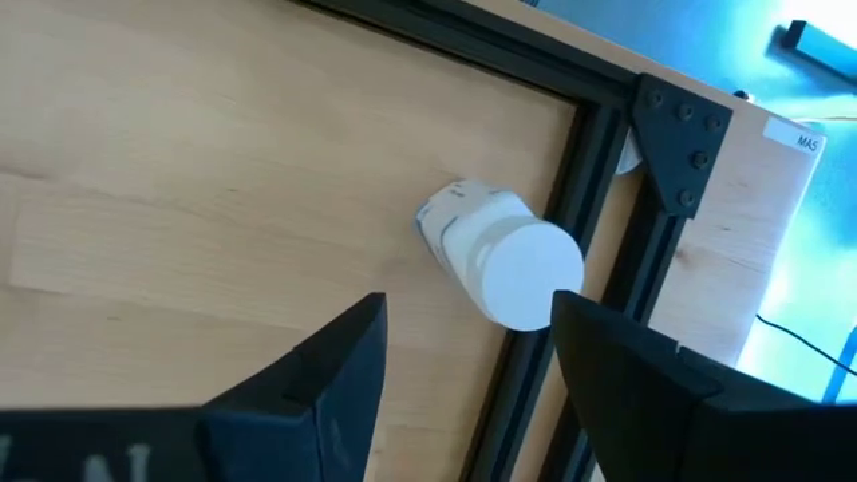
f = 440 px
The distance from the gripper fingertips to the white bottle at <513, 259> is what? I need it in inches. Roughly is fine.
2
